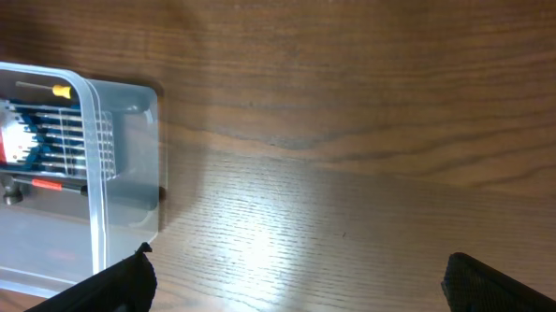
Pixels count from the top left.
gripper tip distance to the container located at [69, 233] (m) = 0.38
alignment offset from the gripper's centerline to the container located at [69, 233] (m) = left by 0.27; down by 0.15
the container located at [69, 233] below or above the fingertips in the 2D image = above
